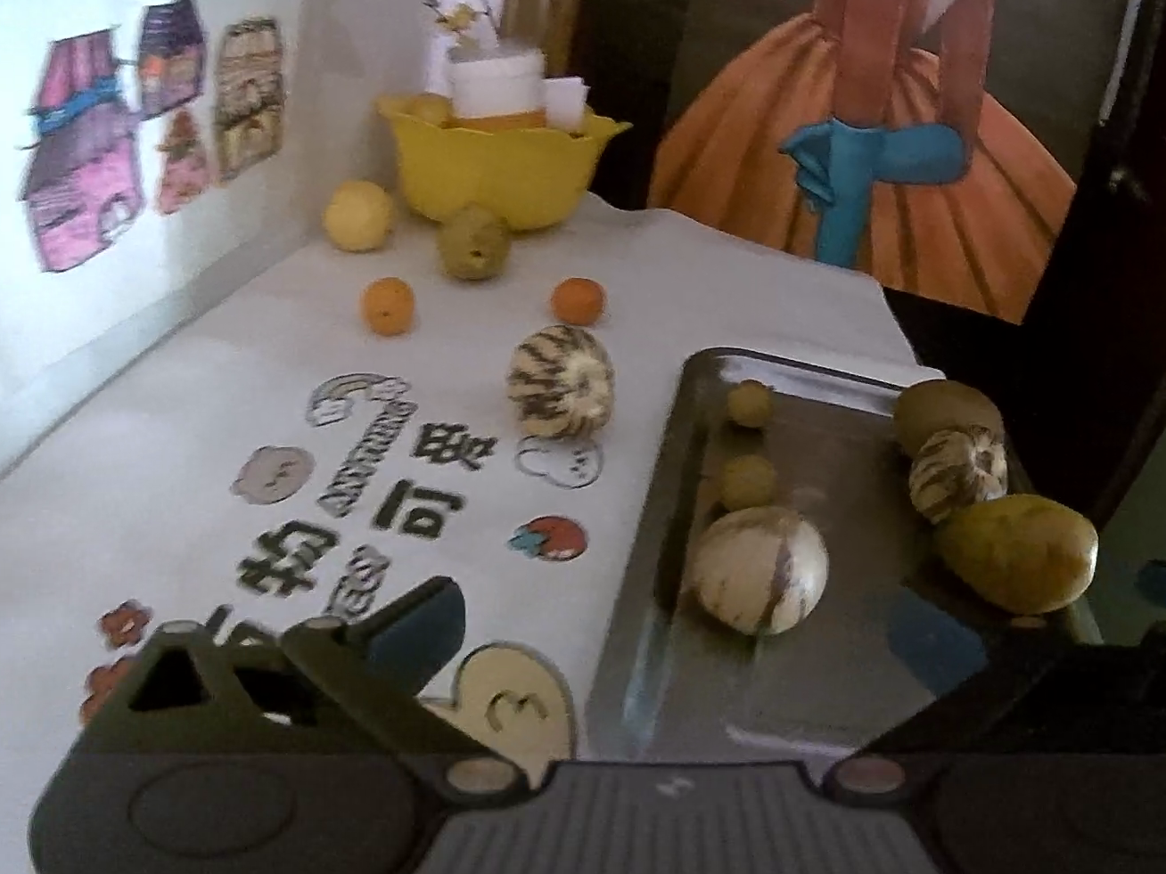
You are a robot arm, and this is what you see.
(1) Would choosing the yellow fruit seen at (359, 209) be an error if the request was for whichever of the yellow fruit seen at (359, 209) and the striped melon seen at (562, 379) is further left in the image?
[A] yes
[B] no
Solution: [B]
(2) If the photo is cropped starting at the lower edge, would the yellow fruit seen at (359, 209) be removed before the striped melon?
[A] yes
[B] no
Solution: [B]
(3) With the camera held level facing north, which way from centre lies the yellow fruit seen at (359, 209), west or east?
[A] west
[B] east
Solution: [A]
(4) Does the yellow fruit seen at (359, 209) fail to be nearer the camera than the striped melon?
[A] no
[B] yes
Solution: [B]
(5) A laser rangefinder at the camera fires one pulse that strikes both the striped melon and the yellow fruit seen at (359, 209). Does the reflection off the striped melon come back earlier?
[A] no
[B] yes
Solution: [B]
